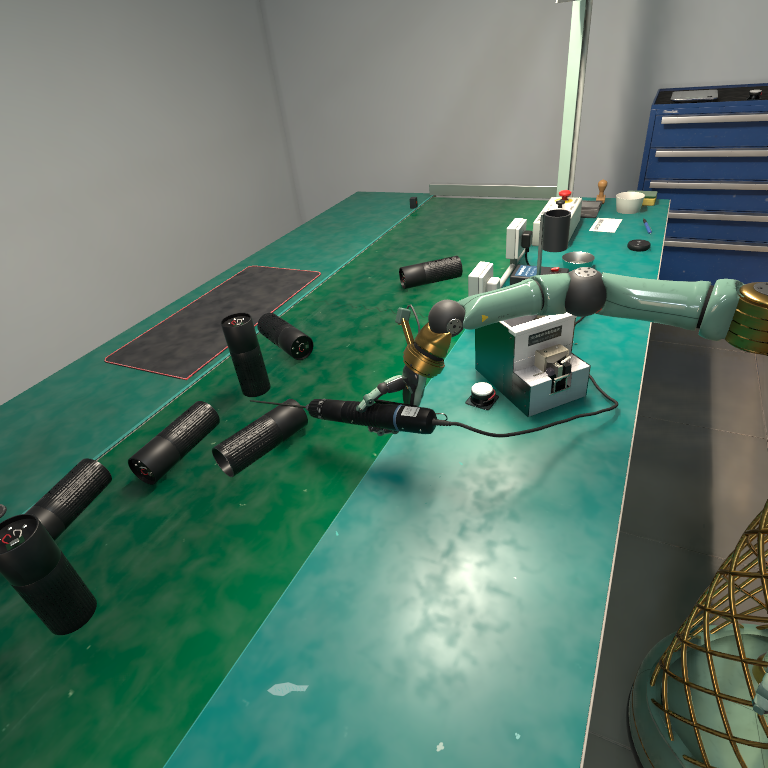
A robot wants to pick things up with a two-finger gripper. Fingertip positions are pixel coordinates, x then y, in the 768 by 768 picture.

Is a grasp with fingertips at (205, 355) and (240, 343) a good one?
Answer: No

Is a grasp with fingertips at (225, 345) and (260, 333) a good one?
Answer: Yes

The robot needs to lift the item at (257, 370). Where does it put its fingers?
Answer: [[220, 342], [260, 335]]

